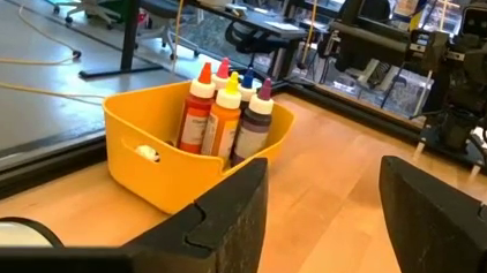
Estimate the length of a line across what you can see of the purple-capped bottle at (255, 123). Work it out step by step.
Physical span ~ 3.4 cm
Endpoints: (241, 119), (269, 127)
Apparent span = sqrt((269 - 241)**2 + (127 - 119)**2) = 29 px
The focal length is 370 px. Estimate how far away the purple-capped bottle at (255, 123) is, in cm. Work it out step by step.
Distance = focal length * physical span / apparent span = 370 * 3.4 / 29 = 43.4 cm
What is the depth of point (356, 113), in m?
0.79
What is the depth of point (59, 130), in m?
1.98
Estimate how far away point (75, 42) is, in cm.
333.6
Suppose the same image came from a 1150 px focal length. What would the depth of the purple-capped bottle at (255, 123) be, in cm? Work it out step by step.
Distance = focal length * physical span / apparent span = 1150 * 3.4 / 29 = 134.8 cm
